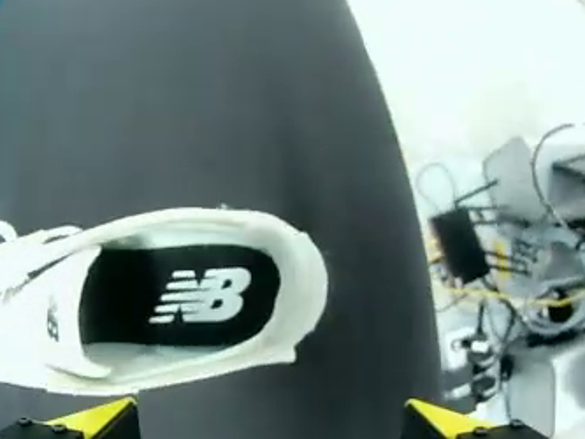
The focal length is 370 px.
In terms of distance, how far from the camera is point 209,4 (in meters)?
0.295

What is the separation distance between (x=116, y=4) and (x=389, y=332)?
382mm

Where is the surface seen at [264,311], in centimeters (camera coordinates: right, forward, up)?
(-1.5, 19.6, -5.0)

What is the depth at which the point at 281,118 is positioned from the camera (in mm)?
272

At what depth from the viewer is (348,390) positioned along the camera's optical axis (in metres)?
0.232

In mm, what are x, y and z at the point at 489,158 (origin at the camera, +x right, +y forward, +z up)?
(557, 943, 186)

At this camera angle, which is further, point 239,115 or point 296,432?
point 239,115

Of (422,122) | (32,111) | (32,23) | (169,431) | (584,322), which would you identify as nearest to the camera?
(169,431)

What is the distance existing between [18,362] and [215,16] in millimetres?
302

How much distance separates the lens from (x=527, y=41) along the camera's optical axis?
4.381 feet

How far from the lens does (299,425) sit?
0.736 ft

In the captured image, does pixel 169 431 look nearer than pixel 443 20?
Yes

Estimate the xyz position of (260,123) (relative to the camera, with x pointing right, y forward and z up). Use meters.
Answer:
(-0.023, 0.270, 0.072)

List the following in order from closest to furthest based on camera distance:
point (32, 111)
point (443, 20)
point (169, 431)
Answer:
point (169, 431)
point (32, 111)
point (443, 20)

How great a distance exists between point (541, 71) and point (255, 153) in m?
1.677

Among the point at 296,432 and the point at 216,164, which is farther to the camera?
the point at 216,164

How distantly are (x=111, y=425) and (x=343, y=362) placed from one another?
0.607 feet

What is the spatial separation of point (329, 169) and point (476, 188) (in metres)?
0.853

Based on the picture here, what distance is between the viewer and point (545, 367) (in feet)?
2.324

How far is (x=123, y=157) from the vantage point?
0.258 m

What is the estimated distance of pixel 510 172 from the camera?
32.58 inches

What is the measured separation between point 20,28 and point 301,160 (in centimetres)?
34.6

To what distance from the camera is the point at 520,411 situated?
0.781 m
